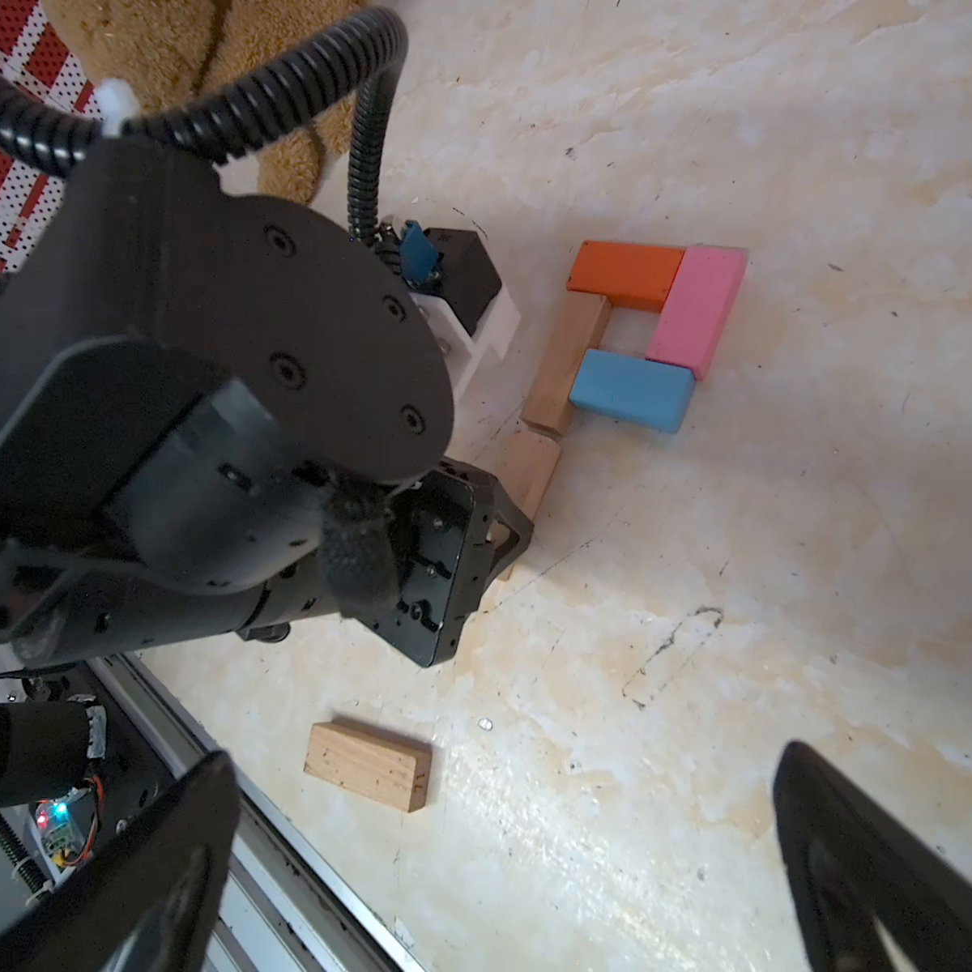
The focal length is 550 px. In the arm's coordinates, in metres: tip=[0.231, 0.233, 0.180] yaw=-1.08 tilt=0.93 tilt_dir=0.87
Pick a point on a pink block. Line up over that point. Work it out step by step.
Pink block: pixel (708, 281)
Spot straight below the gripper: (674, 741)
Offset right in the image ≈ 0.043 m
Offset up in the image ≈ 0.198 m
Image right, in the arm's axes = (cos(yaw), sin(yaw)) = (cos(-1.08), sin(-1.08)) = (0.471, -0.882)
Image up, in the arm's axes = (-sin(yaw), cos(yaw)) = (0.882, 0.471)
Move = offset right × image right + offset up × image up = 0.043 × (0.471, -0.882) + 0.198 × (0.882, 0.471) = (0.195, 0.055) m
New position = tip + move = (0.231, 0.233) + (0.195, 0.055) = (0.426, 0.288) m
Length of the move = √(0.195² + 0.055²) = 0.203 m
Lined up to begin with (within 0.02 m)? 0.203 ≥ 0.02, so no
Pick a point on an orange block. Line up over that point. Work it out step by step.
Orange block: pixel (627, 271)
Spot straight below the gripper: (674, 741)
Offset right in the image ≈ 0.005 m (measured in the arm's xy plane; from this camera angle, the point appears left of the landing spot)
Offset up in the image ≈ 0.219 m
Image right, in the arm's axes = (cos(yaw), sin(yaw)) = (cos(-1.08), sin(-1.08)) = (0.471, -0.882)
Image up, in the arm's axes = (-sin(yaw), cos(yaw)) = (0.882, 0.471)
Move = offset right × image right + offset up × image up = 0.005 × (0.471, -0.882) + 0.219 × (0.882, 0.471) = (0.196, 0.099) m
New position = tip + move = (0.231, 0.233) + (0.196, 0.099) = (0.427, 0.332) m
Length of the move = √(0.196² + 0.099²) = 0.220 m
Lined up to begin with (within 0.02 m)? 0.220 ≥ 0.02, so no
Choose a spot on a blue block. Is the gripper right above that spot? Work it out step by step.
Blue block: pixel (632, 390)
Spot straight below the gripper: (674, 741)
Offset right in the image ≈ 0.000 m
Offset up in the image ≈ 0.153 m
Image right, in the arm's axes = (cos(yaw), sin(yaw)) = (cos(-1.08), sin(-1.08)) = (0.471, -0.882)
Image up, in the arm's axes = (-sin(yaw), cos(yaw)) = (0.882, 0.471)
Move = offset right × image right + offset up × image up = 0.000 × (0.471, -0.882) + 0.153 × (0.882, 0.471) = (0.135, 0.072) m
New position = tip + move = (0.231, 0.233) + (0.135, 0.072) = (0.366, 0.305) m
Length of the move = √(0.135² + 0.072²) = 0.153 m
Lined up (within 0.02 m)? 0.153 ≥ 0.02, so no
